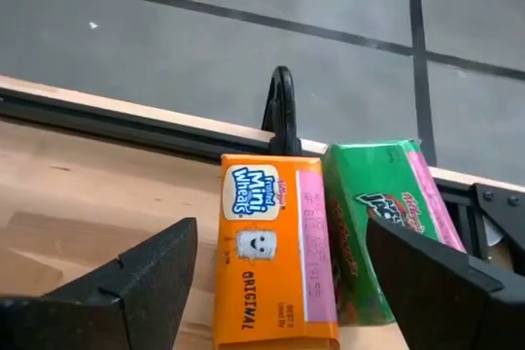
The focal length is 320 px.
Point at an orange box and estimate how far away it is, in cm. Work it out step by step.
Location: (274, 290)
Opposite edges: (218, 251), (329, 251)
Size in pixels = 329 - 218 = 111 px
Physical size ≈ 3.9 cm
Depth = focal length · physical size / size in pixels = 320 · 3.9 / 111 = 11.2 cm
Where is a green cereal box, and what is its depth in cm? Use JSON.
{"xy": [378, 180], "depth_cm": 13.2}
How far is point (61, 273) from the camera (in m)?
0.210
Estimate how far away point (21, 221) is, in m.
0.224
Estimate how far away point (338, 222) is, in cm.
13.1
